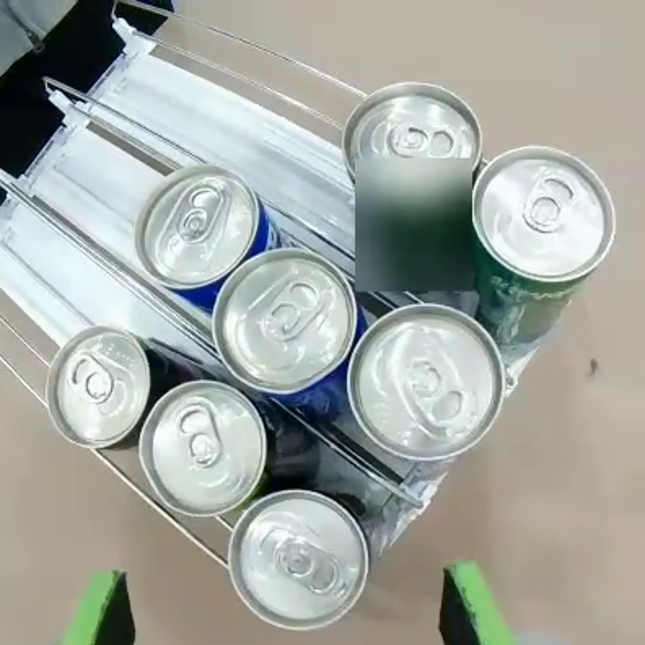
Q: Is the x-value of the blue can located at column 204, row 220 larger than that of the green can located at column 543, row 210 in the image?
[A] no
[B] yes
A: A
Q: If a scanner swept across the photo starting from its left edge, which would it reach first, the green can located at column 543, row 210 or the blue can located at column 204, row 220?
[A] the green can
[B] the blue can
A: B
